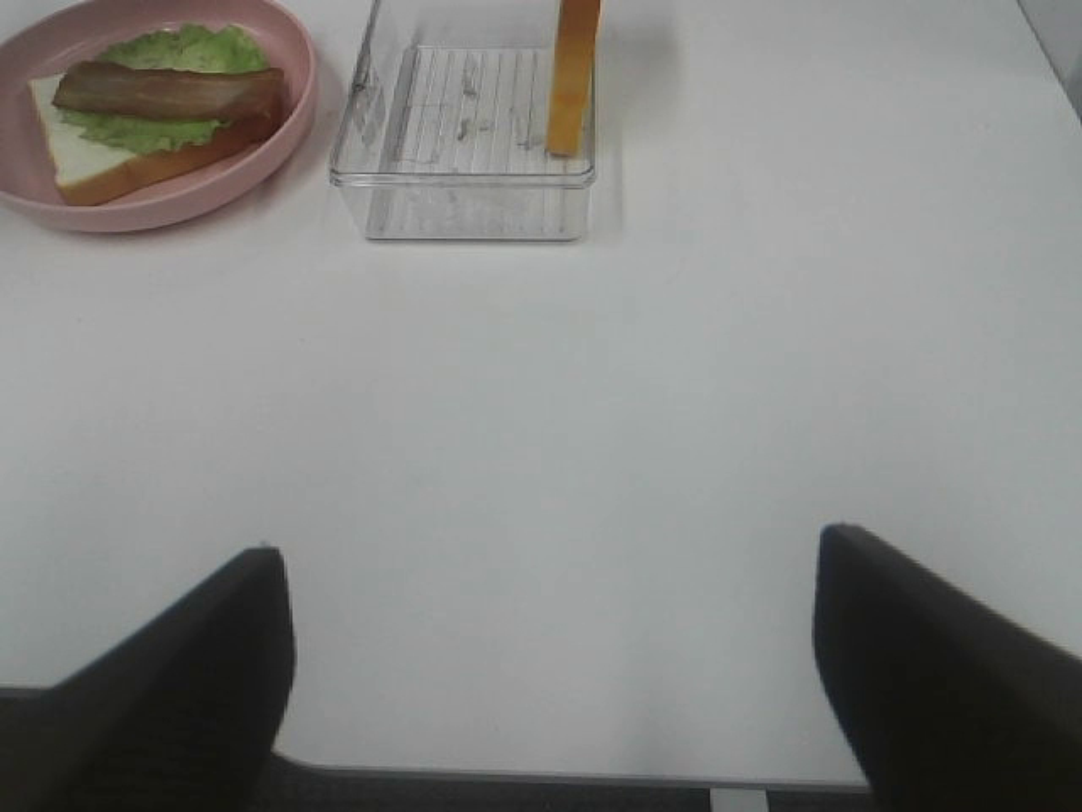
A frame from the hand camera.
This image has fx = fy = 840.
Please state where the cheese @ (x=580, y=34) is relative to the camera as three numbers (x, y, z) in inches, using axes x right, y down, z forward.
(0.8, -6.6, 16.5)
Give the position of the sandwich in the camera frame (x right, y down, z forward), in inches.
(-8.0, -5.8, 18.1)
